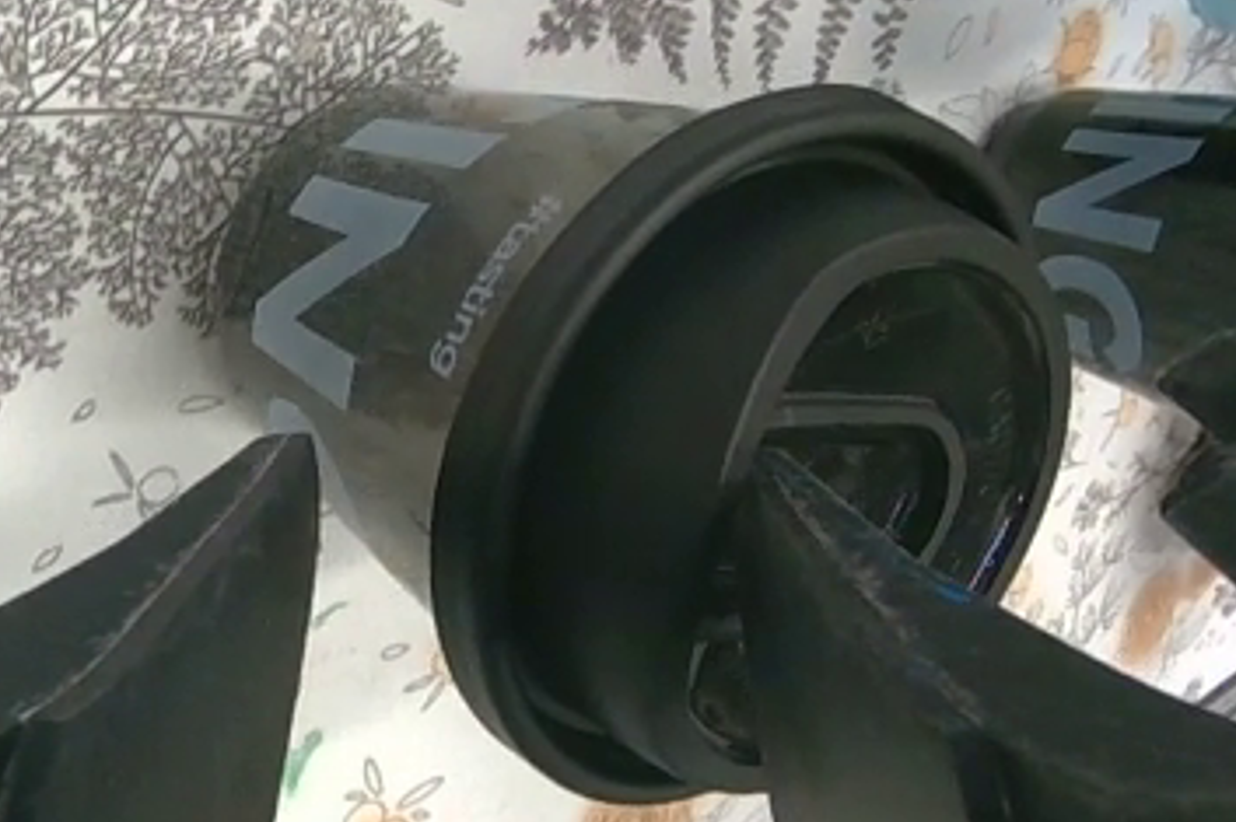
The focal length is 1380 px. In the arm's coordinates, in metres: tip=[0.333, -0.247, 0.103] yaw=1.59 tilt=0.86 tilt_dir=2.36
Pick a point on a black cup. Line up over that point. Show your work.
Black cup: at (537, 316)
Going straight down, the gripper lands at: (516, 475)
Error right in the picture ≈ -0.003 m
Error up in the picture ≈ 0.020 m
Picture right, in the arm's axes = (cos(yaw), sin(yaw)) = (cos(1.59), sin(1.59)) = (-0.019, 1.000)
Picture up, in the arm's axes = (-sin(yaw), cos(yaw)) = (-1.000, -0.019)
Move = error right * picture right + error up * picture up = -0.003 * (-0.019, 1.000) + 0.020 * (-1.000, -0.019) = (-0.020, -0.003) m
Goal = tip + move = (0.333, -0.247) + (-0.020, -0.003) = (0.313, -0.250) m
Distance to move = sqrt((-0.020)^2 + (-0.003)^2) = 0.02022 m
Already lined up (within 0.02 m)? 0.02022 >= 0.02, so no
